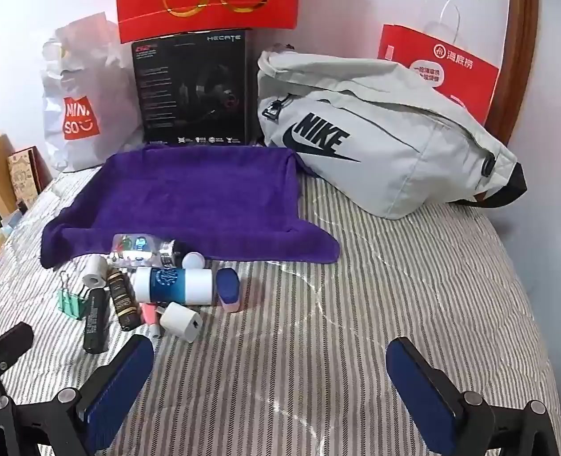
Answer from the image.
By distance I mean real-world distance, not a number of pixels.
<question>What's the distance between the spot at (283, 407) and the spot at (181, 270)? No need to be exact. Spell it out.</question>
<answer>Six inches.</answer>
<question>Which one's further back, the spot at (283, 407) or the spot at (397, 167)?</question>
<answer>The spot at (397, 167).</answer>
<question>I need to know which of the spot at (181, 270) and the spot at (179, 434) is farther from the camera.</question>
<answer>The spot at (181, 270).</answer>
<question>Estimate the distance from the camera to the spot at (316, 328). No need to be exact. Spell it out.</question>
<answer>Ten inches.</answer>
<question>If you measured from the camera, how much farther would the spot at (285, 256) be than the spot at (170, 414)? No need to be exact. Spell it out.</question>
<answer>Five inches.</answer>
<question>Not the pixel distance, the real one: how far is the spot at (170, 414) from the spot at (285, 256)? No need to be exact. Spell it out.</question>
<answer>Eight inches.</answer>
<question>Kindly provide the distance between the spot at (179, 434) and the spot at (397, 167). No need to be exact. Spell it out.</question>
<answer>Fourteen inches.</answer>
